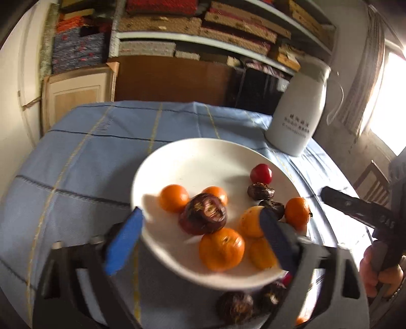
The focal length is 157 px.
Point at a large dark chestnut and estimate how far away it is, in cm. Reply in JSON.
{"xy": [203, 213], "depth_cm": 13.4}
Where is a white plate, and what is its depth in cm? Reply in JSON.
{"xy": [192, 161], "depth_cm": 26.9}
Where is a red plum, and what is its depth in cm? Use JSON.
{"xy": [260, 173], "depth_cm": 24.0}
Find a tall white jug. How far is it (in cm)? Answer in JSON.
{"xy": [300, 111], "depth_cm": 33.1}
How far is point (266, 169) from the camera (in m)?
0.241
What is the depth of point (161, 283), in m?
0.127
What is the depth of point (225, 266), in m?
0.125
